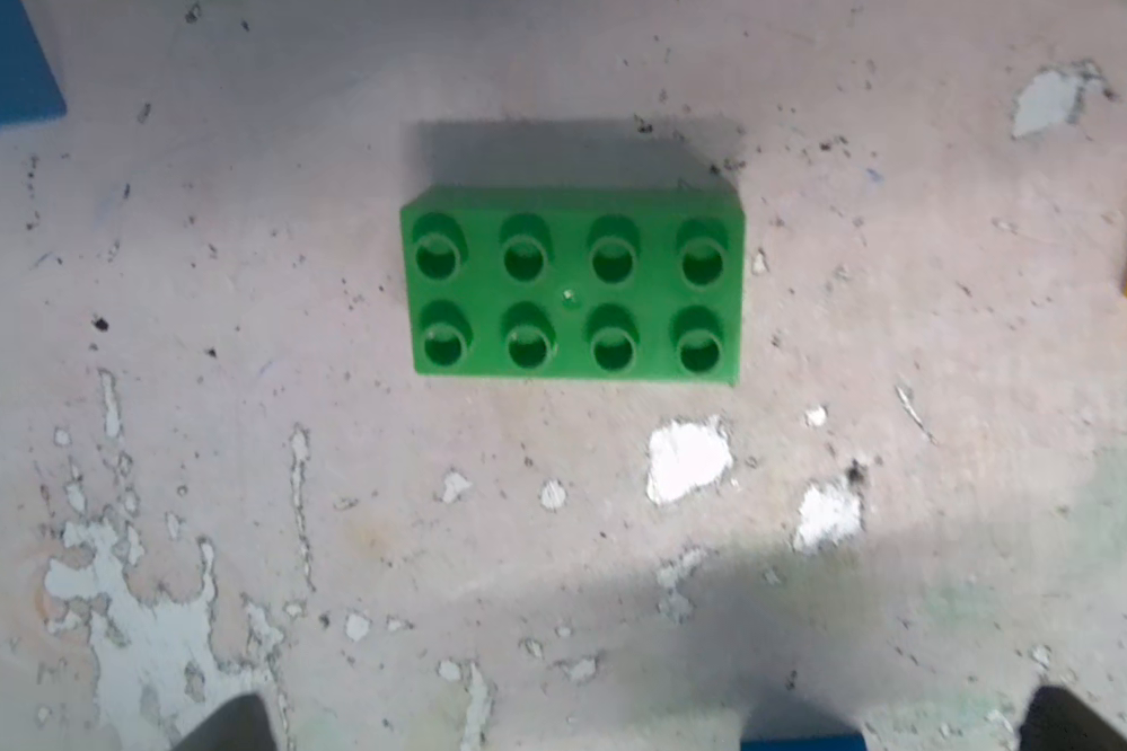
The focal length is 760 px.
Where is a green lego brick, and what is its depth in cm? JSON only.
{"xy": [561, 283], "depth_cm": 14.3}
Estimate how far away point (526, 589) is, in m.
0.186
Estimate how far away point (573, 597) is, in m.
0.186
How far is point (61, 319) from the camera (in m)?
0.171
